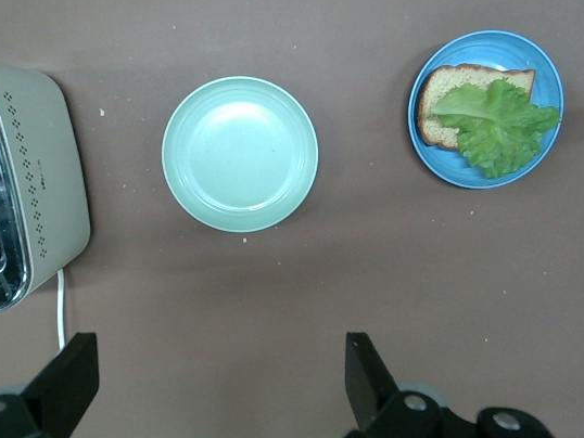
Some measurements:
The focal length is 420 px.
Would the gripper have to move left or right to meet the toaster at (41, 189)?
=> Left
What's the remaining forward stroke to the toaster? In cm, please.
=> 27.4 centimetres
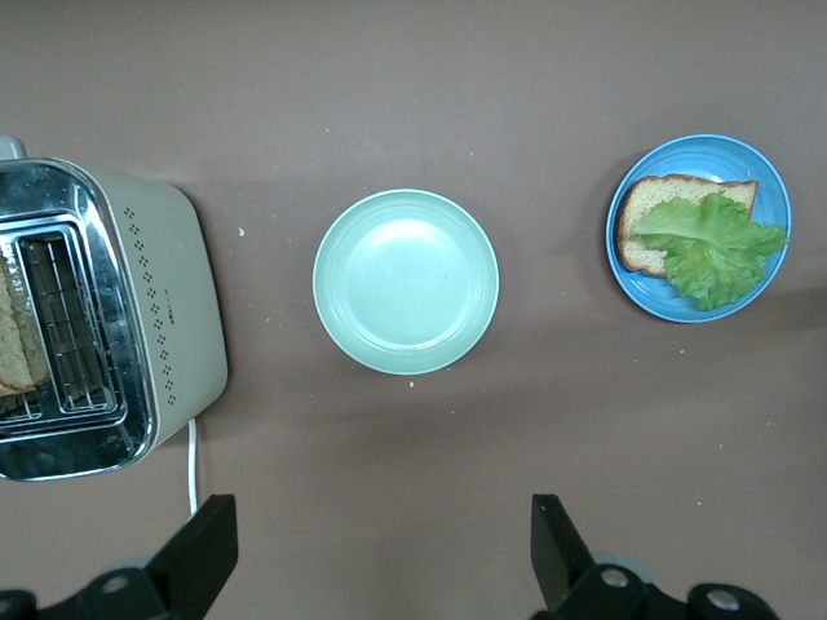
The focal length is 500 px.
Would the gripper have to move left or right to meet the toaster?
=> Left
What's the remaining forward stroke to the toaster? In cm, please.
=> 22.3 centimetres
